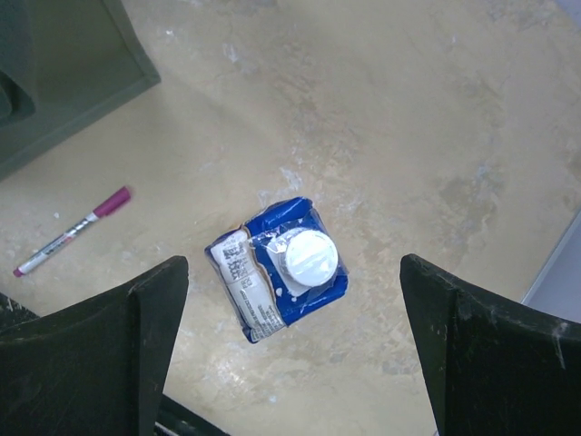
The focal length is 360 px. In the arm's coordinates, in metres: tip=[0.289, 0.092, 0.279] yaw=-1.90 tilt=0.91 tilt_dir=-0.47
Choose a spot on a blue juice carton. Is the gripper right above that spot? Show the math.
Blue juice carton: pixel (281, 270)
Going straight down, the gripper lands at: (283, 254)
Gap right in the image ≈ 0.000 m
Gap up in the image ≈ -0.009 m
Image right, in the arm's axes = (cos(yaw), sin(yaw)) = (cos(-1.90), sin(-1.90)) = (-0.323, -0.946)
Image up, in the arm's axes = (-sin(yaw), cos(yaw)) = (0.946, -0.323)
Move = gap right × image right + gap up × image up = 0.000 × (-0.323, -0.946) + (-0.009) × (0.946, -0.323) = (-0.009, 0.003) m
New position = tip + move = (0.289, 0.092) + (-0.009, 0.003) = (0.280, 0.095) m
Distance to move = √((-0.009)² + 0.003²) = 0.009 m
Lined up (within 0.02 m)? 0.009 < 0.02, so yes
